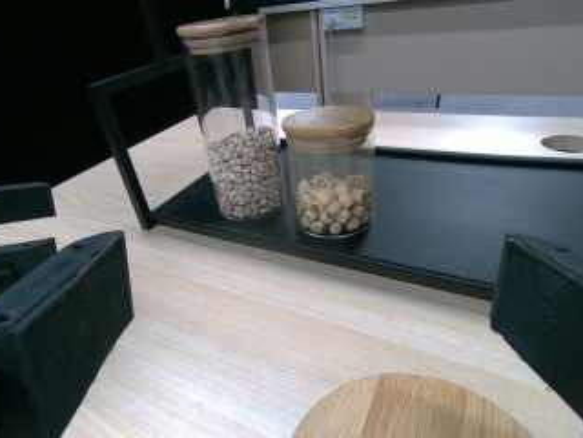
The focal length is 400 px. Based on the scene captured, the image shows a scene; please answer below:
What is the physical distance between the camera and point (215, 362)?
233mm

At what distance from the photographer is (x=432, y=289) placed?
26.9 cm

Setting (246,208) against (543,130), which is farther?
(543,130)

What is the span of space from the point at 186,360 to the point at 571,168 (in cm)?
38.7

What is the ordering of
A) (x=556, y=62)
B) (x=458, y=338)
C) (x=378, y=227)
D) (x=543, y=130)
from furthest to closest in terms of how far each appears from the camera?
(x=556, y=62)
(x=543, y=130)
(x=378, y=227)
(x=458, y=338)

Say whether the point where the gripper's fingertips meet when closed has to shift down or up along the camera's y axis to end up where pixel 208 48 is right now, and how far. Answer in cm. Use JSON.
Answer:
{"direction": "up", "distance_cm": 12.6}

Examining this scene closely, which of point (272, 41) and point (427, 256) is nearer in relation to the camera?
point (427, 256)

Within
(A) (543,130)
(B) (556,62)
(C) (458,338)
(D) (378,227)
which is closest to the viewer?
(C) (458,338)

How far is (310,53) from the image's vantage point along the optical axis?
6.350ft

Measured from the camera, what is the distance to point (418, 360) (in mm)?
221

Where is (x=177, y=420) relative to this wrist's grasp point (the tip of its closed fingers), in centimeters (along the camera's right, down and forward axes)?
(-6.3, 9.8, 9.0)

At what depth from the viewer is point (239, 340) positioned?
9.72 inches

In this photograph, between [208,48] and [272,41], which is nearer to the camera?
[208,48]

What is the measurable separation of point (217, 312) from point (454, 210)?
21.8cm

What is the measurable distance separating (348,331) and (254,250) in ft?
0.38

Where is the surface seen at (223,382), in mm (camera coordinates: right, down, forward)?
(-39, 92, 221)

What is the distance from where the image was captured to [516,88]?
1.64 meters

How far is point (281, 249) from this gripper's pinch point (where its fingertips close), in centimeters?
20.4

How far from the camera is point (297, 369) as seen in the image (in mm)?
224

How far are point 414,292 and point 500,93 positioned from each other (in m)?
1.71

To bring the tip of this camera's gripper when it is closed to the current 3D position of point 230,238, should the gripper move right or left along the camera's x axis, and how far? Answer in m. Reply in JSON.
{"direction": "left", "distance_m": 0.056}

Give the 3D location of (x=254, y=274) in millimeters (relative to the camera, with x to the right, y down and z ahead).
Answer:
(-29, 43, 304)

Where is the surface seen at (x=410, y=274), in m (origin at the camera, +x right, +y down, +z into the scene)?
(0.080, 0.038, 0.273)

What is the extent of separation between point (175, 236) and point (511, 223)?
11.23 inches

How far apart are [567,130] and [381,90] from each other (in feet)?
4.94

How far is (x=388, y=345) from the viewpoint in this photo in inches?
9.14

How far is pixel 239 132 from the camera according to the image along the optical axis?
303 millimetres
